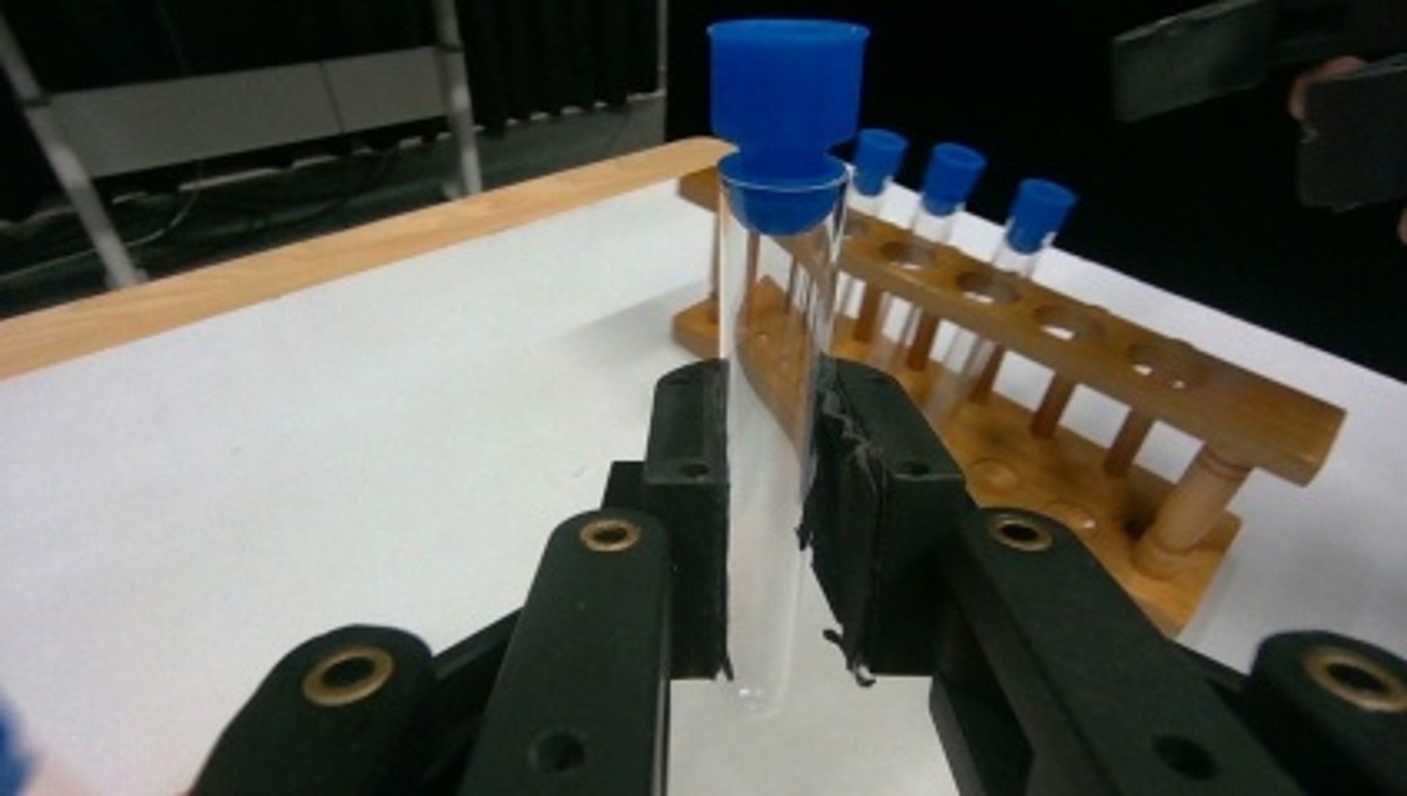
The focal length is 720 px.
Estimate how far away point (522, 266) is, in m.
0.41
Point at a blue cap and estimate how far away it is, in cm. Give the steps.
Location: (954, 160)
Edges: (940, 212), (962, 146)
Size in the image = √((962 − 940)² + (212 − 146)²) = 70 px
Real size ≈ 2.3 cm
Distance from the camera = focal length × real size ÷ size in the image = 720 × 2.3 ÷ 70 = 23.7 cm
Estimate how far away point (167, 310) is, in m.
0.39
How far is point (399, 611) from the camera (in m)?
0.23
